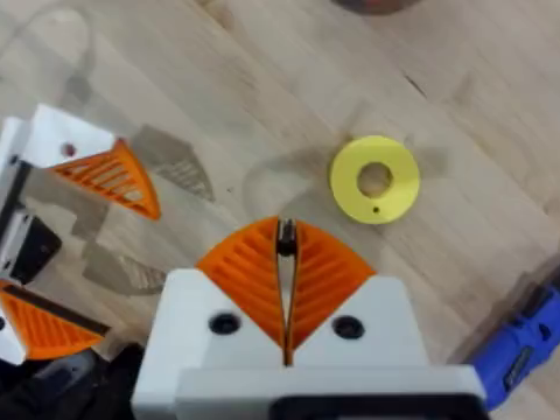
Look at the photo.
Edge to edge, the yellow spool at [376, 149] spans 0.089 m.
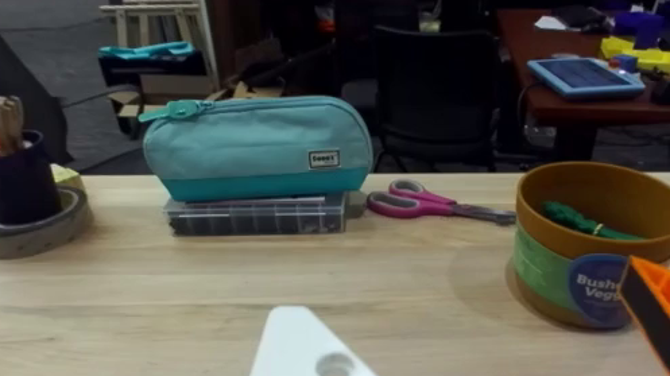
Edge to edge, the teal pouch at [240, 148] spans 0.105 m.
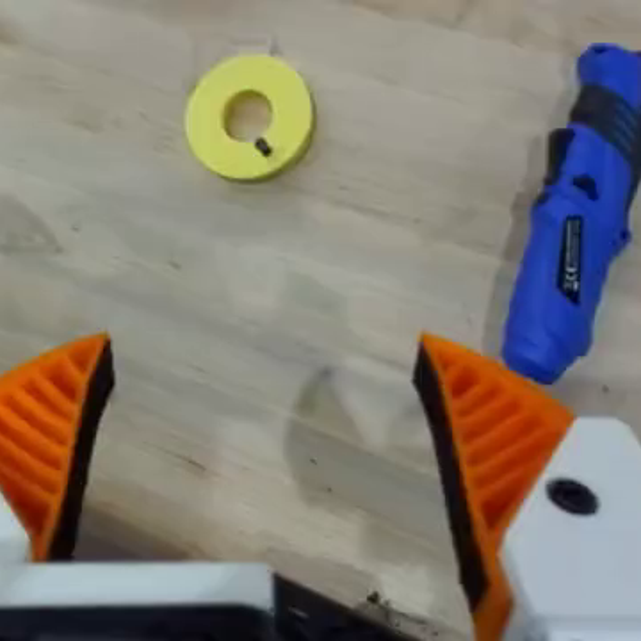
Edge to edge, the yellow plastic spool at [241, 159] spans 0.091 m.
